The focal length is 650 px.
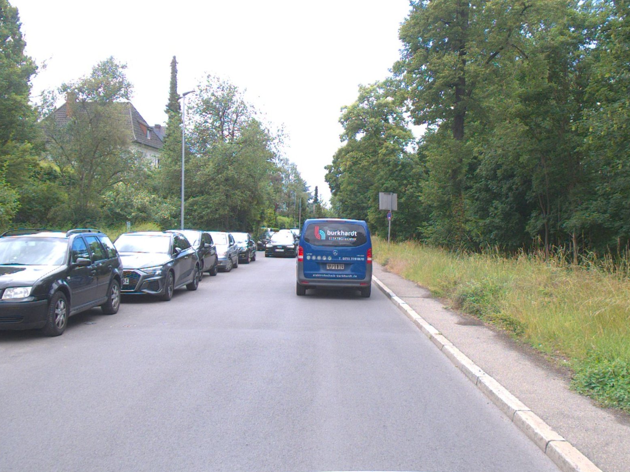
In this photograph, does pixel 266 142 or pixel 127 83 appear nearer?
pixel 127 83

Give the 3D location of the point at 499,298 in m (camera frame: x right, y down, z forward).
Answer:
(3.32, 1.08, 11.60)

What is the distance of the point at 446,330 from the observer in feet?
32.9

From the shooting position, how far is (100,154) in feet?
108

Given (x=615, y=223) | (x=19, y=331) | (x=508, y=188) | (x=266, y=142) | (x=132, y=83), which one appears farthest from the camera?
(x=266, y=142)

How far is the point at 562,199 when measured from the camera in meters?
33.1

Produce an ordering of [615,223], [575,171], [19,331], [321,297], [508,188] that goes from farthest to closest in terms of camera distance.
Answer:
[508,188] > [575,171] > [615,223] > [321,297] > [19,331]

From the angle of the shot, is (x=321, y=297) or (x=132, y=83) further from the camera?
(x=132, y=83)

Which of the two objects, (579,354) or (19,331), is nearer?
(579,354)

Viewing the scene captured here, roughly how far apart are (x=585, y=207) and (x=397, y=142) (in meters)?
29.5

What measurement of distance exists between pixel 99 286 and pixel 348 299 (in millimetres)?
6387

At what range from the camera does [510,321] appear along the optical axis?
9.61m

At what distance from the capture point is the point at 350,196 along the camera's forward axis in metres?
76.7

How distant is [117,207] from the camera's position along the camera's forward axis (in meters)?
48.6

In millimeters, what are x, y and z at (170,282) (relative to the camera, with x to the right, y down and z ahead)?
(-3120, 957, 14195)

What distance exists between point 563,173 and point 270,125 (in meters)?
30.9

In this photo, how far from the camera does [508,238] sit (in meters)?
37.6

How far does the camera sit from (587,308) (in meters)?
8.25

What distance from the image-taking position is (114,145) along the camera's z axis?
33219mm

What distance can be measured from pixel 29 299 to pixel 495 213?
32.5 meters

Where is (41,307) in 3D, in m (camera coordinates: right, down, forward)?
(-3.66, 0.91, 8.91)

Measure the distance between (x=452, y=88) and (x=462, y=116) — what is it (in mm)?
1653

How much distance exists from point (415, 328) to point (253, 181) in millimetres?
43615
